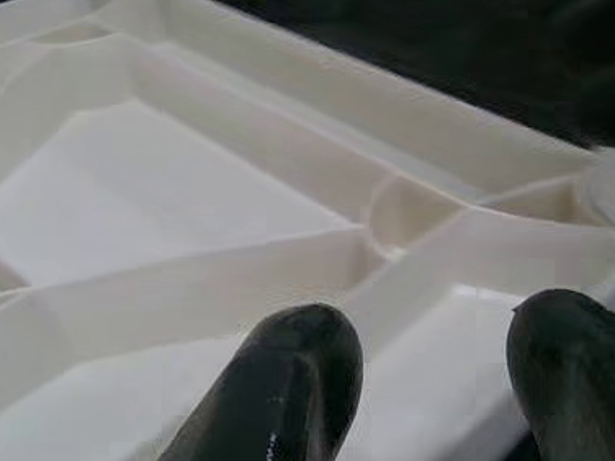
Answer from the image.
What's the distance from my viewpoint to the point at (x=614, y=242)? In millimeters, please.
189
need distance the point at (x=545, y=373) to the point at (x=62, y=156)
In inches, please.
10.5
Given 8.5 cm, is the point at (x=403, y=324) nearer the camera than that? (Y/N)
N
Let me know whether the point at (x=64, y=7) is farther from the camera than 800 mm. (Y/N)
N
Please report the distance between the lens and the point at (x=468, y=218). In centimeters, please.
20.1
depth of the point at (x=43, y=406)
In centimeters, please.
19.5
